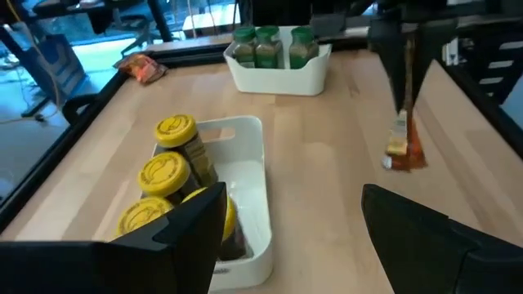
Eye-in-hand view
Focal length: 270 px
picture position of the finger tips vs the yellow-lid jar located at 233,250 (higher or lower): Higher
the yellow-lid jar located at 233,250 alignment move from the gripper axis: Left by 0.037 m / down by 0.105 m
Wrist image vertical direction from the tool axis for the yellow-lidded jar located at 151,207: Down
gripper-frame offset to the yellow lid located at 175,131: Left by 0.110 m / down by 0.026 m / forward by 0.190 m
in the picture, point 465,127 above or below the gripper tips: Above
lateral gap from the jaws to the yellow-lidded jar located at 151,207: Left by 0.107 m
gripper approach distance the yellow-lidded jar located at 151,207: 0.098 m
